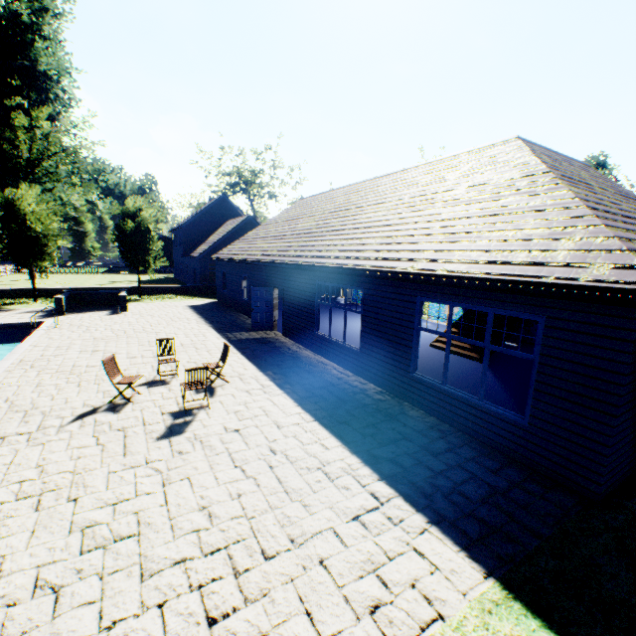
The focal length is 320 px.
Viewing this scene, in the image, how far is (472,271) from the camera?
6465mm

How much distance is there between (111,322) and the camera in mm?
16875

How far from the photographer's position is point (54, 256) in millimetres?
23938

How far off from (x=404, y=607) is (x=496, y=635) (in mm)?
908

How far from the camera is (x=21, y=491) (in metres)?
4.98

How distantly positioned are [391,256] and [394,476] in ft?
18.4

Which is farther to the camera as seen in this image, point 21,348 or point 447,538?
point 21,348

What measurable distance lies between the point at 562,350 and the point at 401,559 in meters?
4.16

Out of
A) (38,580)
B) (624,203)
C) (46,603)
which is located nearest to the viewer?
(46,603)

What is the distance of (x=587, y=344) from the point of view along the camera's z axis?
504 centimetres

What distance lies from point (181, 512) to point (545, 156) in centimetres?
1277

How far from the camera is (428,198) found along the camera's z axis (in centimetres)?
1053

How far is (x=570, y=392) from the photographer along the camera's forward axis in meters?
5.28

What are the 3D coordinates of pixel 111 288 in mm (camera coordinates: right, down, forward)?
(-17143, -2437, 26438)

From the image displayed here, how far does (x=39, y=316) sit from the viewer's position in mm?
17734

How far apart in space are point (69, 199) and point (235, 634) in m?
103

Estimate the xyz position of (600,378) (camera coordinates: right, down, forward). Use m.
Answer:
(4.38, 0.93, 4.93)

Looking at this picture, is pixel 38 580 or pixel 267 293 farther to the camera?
pixel 267 293

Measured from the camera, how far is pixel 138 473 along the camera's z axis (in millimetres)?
5469

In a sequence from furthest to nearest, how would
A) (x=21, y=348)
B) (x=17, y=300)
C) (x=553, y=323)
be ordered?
(x=17, y=300), (x=21, y=348), (x=553, y=323)

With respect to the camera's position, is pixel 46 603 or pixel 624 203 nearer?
pixel 46 603

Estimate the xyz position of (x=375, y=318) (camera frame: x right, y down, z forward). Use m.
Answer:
(1.68, 0.01, 9.38)

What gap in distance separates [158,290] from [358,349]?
24.0 m
